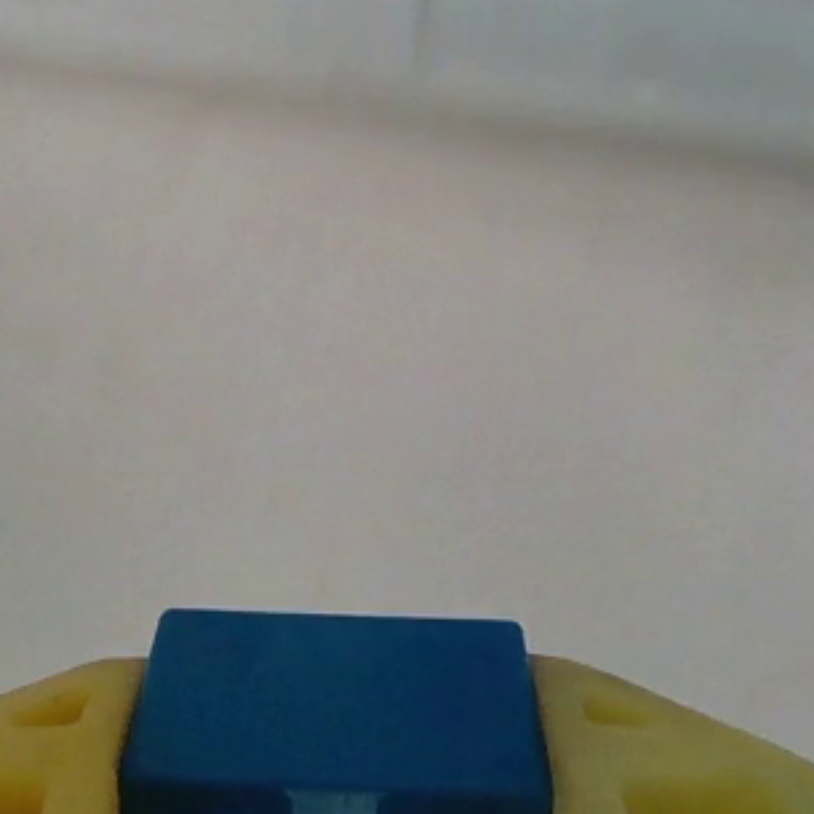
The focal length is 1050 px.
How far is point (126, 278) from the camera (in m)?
0.225
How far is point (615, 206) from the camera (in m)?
0.205
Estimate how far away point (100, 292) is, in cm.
22.6
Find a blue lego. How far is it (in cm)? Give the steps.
Pixel: (337, 788)
Endpoints: (121, 797), (548, 797)
Span in the image = 548 - 121 = 427 px
Actual span ~ 2.9 cm
Distance from the camera = focal length * actual span / span in the image = 1050 * 2.9 / 427 = 7.1 cm
